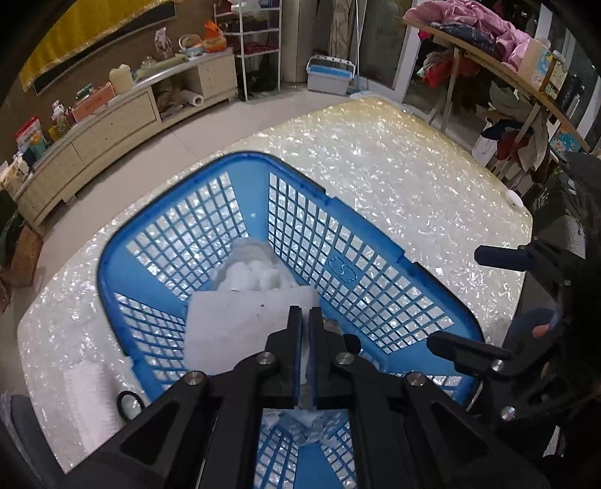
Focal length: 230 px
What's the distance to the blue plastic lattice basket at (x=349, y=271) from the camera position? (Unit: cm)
19.3 centimetres
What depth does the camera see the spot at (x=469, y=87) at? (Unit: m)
0.517 metres
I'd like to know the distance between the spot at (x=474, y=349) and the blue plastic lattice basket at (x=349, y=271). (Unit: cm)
12.2 centimetres
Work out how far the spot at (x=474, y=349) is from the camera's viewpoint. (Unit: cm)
8.5 centimetres
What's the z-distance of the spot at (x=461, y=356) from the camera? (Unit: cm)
8.8 centimetres
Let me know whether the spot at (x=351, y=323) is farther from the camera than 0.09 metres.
yes
